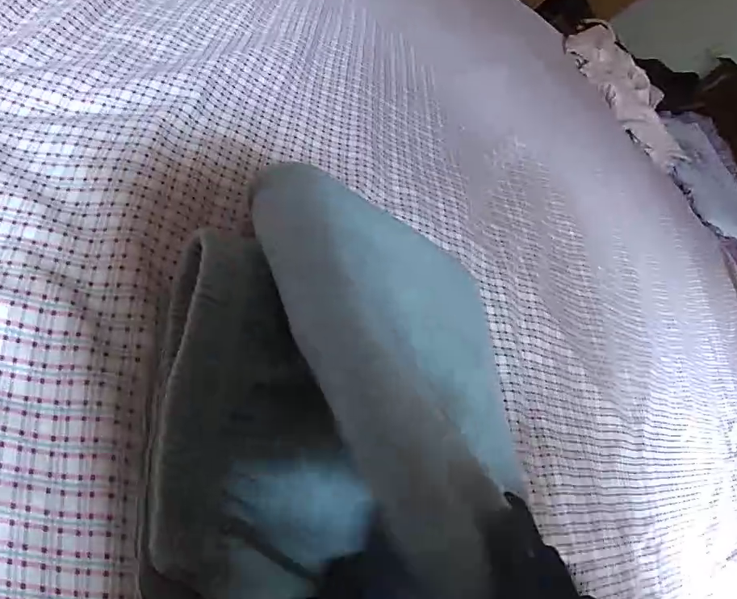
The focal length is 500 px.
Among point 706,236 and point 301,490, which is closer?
point 301,490

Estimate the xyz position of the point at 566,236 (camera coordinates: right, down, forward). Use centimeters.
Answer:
(19.1, -6.7, 46.0)

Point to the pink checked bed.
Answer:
[17,179]

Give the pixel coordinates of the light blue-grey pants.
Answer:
(373,356)

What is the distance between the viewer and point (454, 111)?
1.509ft

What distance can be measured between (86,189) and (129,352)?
8.5 centimetres

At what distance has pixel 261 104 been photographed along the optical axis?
0.985ft

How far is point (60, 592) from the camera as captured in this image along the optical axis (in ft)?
0.39

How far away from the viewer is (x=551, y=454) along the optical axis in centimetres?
28.2

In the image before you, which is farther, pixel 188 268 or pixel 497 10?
pixel 497 10

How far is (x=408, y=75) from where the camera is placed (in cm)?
44.5

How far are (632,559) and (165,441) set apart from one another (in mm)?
312

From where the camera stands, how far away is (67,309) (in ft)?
0.56

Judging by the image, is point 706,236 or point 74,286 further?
point 706,236

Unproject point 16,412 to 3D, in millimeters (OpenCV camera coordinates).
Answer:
(-128, 32, 142)

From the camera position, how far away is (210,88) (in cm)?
28.1

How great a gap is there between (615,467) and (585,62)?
129.2 cm

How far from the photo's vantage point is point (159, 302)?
0.643 feet

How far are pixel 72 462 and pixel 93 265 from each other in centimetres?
8.1
